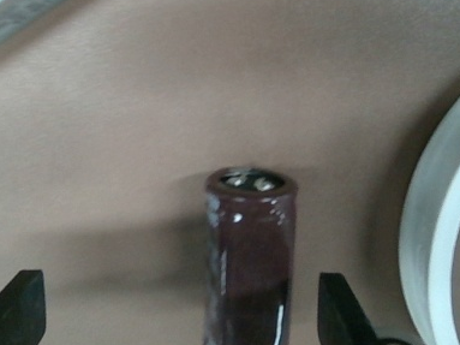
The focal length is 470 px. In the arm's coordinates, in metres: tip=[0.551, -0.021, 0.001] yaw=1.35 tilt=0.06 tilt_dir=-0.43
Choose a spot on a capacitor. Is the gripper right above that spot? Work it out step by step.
Capacitor: at (250, 291)
Going straight down, the gripper lands at: (183, 284)
Error right in the image ≈ 0.023 m
Error up in the image ≈ 0.011 m
Image right, in the arm's axes = (cos(yaw), sin(yaw)) = (cos(1.35), sin(1.35)) = (0.219, 0.976)
Image up, in the arm's axes = (-sin(yaw), cos(yaw)) = (-0.976, 0.219)
Move = error right × image right + error up × image up = 0.023 × (0.219, 0.976) + 0.011 × (-0.976, 0.219) = (-0.006, 0.025) m
New position = tip + move = (0.551, -0.021) + (-0.006, 0.025) = (0.545, 0.004) m
Distance to move = √((-0.006)² + 0.025²) = 0.026 m
Lined up (within 0.02 m)? 0.026 ≥ 0.02, so no
